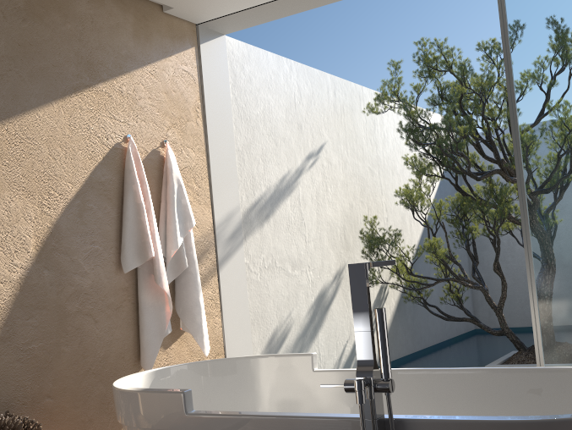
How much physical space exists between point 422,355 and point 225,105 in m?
4.22

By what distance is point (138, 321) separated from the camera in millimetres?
4825

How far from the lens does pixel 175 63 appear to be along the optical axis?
546 cm

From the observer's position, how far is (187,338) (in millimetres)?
5218

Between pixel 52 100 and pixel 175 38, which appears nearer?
pixel 52 100

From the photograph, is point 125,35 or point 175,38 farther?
point 175,38

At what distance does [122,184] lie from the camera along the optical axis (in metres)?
4.85

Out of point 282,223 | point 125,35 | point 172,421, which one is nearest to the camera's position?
point 172,421

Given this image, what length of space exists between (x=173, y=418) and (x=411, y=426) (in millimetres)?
871

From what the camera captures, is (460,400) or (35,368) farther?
(35,368)

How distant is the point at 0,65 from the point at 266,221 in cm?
266

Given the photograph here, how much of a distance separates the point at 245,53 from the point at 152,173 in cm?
167

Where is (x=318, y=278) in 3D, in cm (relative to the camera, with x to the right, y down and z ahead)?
(30, 58, 686)

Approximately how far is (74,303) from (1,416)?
79 cm

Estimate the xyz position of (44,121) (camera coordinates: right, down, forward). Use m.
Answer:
(-1.40, -0.54, 4.37)

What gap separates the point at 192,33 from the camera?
18.6 feet

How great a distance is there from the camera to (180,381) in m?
3.29

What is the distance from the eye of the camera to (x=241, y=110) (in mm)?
6111

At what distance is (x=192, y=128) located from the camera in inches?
218

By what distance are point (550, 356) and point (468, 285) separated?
120 inches

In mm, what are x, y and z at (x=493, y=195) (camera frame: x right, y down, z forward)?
(1942, -186, 6970)

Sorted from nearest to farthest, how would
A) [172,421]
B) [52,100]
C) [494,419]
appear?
[494,419]
[172,421]
[52,100]

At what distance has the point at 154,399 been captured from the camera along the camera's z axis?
2.58 meters
